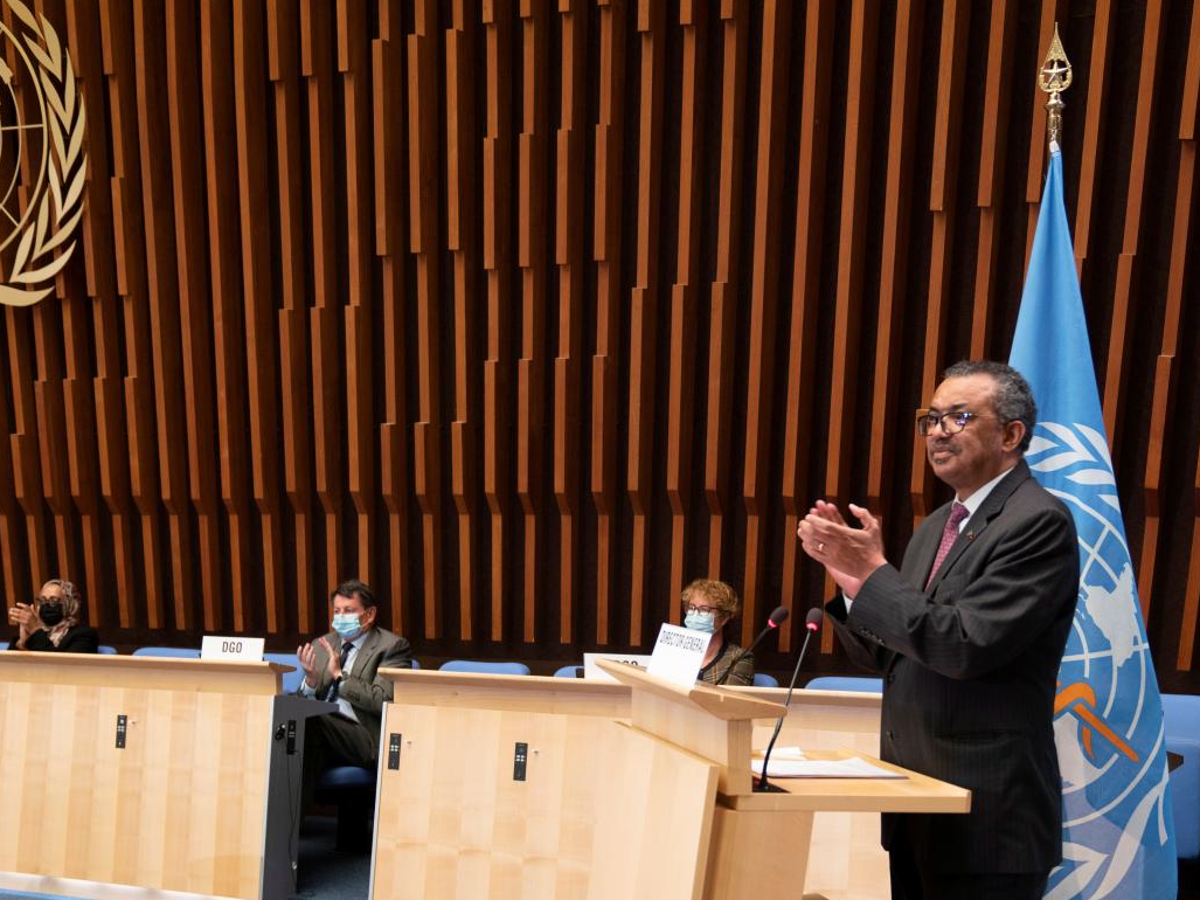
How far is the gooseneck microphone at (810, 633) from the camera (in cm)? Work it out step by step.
Opposite edges: (818, 607), (760, 791)
True span parallel to the image plane ~ 29.3 cm
Span in the image = sqrt((818 - 760)**2 + (791 - 607)**2) = 193 px
Focal length ~ 1420 px
Depth = focal length * true span / span in the image = 1420 * 29.3 / 193 = 215.6 cm
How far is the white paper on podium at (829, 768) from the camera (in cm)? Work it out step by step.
Opposite edges: (753, 769), (898, 770)
True span parallel to the image plane ~ 23.7 cm
Span in the image = sqrt((898 - 753)**2 + (770 - 769)**2) = 145 px
Depth = focal length * true span / span in the image = 1420 * 23.7 / 145 = 232.1 cm
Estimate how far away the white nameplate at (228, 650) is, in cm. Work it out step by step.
Opposite edges: (200, 648), (264, 650)
True span parallel to the image plane ~ 22.5 cm
Span in the image = sqrt((264 - 200)**2 + (650 - 648)**2) = 64 px
Depth = focal length * true span / span in the image = 1420 * 22.5 / 64 = 499.2 cm
